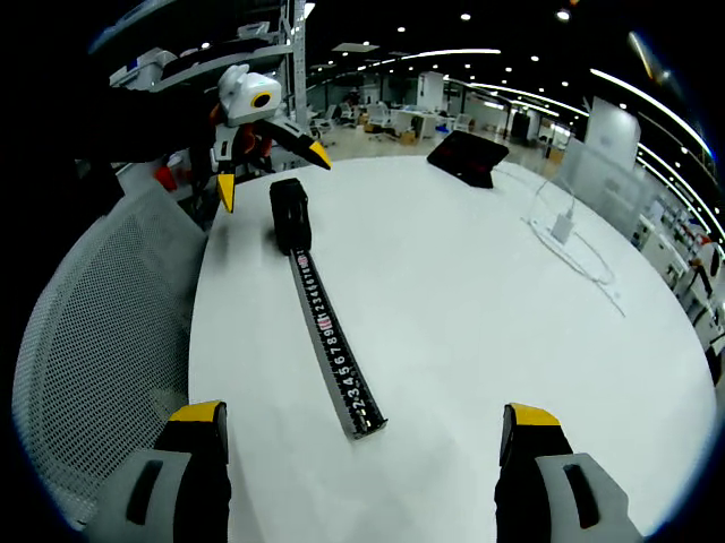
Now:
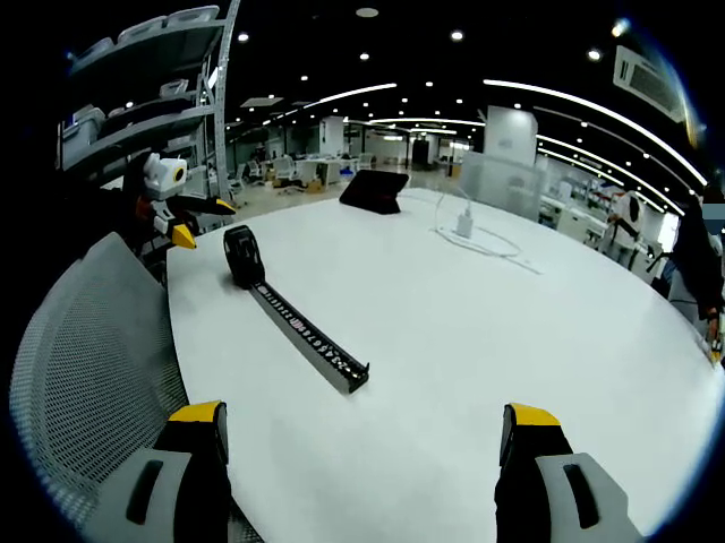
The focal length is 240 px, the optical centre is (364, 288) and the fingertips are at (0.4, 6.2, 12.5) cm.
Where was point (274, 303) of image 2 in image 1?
[309, 285]
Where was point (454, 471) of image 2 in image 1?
out of view
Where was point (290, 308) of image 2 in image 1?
[324, 297]
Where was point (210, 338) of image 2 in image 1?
[229, 311]
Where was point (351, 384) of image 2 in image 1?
[361, 430]
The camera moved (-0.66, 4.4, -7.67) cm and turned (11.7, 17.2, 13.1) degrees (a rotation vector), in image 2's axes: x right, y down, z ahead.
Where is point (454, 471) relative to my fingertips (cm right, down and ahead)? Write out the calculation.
Same point in image 1: out of view, so can't triangulate
Estimated depth ~ 13.4 cm
Right of the camera ~ 6.9 cm
Down from the camera ~ 13.9 cm
From the fingertips = (right, down, depth) - fingertips = (6.9, 13.9, 13.4) - (0.4, 6.2, 12.5) = (6.5, 7.7, 0.9) cm
Between the fingers? no
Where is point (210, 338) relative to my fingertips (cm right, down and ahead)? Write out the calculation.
Same point in image 1: (229, 311)
Lens distortion: too large to triangulate
Estimated depth ~ 24.2 cm
Right of the camera ~ -18.6 cm
Down from the camera ~ 6.1 cm
From the fingertips = (right, down, depth) - fingertips = (-18.6, 6.1, 24.2) - (0.4, 6.2, 12.5) = (-19.0, -0.1, 11.7) cm
Between the fingers? no
